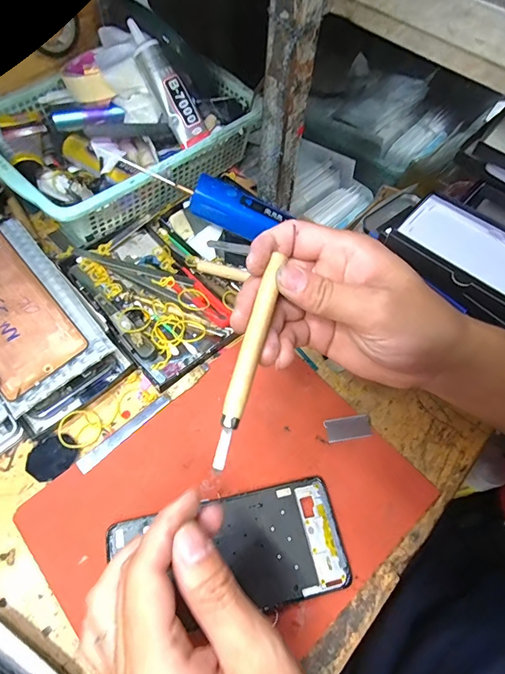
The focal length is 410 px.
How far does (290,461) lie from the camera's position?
322mm

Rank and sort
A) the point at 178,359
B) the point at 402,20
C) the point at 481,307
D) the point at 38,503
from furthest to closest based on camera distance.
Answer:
the point at 481,307 → the point at 178,359 → the point at 38,503 → the point at 402,20

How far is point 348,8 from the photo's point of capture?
0.288 metres

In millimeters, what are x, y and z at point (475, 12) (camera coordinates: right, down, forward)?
(132, -191, 239)

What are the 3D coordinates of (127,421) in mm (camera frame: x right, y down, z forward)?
(-103, 70, 336)

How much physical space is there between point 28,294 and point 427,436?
354 mm

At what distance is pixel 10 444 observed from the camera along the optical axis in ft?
1.046

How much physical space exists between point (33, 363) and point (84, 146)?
243 millimetres

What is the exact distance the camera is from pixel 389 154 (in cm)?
65.0

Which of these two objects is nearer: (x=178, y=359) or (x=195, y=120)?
(x=178, y=359)

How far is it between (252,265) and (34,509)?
0.239 m

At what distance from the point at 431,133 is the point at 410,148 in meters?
0.054

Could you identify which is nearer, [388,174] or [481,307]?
[481,307]

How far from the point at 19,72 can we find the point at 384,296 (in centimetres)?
43.2

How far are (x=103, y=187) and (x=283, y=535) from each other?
14.55 inches

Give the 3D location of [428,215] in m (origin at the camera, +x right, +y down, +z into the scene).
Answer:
(0.192, -0.132, 0.441)

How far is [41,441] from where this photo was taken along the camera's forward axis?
323 mm

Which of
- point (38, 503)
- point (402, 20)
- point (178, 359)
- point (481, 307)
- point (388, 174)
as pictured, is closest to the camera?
point (402, 20)

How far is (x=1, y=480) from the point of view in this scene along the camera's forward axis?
1.016 feet

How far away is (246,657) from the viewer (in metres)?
0.170

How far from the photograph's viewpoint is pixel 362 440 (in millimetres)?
331

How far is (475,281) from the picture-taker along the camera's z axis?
39.1 cm
